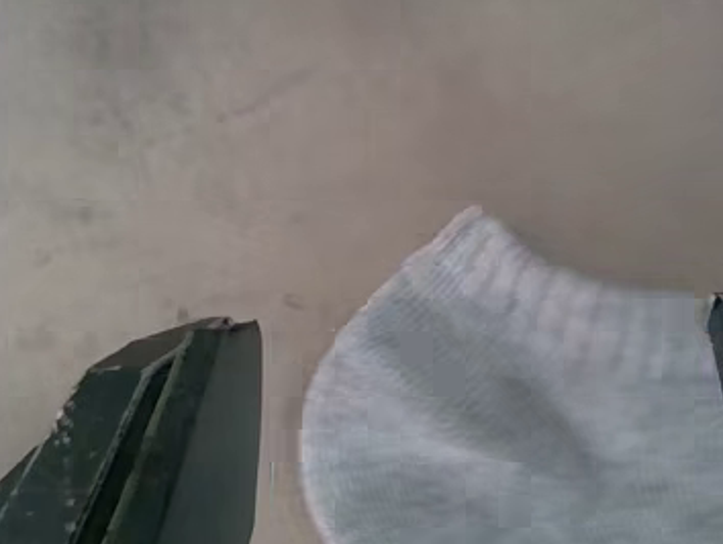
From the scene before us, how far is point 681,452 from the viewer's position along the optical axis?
131 mm

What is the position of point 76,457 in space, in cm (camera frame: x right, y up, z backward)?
(-2.3, -1.5, -6.6)

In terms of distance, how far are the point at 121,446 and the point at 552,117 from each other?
113 mm

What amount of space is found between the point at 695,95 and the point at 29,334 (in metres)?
0.131

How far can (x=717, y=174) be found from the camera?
15.0cm

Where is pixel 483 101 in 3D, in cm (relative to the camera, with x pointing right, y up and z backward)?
(2.4, 3.3, -15.5)

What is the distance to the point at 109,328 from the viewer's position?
0.138 meters

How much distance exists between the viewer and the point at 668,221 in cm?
14.7

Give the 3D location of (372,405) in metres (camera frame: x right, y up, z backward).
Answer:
(0.002, -0.022, -0.134)

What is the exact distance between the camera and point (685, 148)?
15.3 cm

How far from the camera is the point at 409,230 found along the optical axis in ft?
0.477

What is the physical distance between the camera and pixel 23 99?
154 mm

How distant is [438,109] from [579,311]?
4.7 cm

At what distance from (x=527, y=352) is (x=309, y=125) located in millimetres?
58

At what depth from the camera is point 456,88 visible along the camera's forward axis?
15.6 centimetres

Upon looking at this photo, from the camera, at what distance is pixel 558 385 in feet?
0.444

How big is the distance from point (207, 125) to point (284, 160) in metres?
0.016

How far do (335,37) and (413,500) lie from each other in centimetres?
8.9
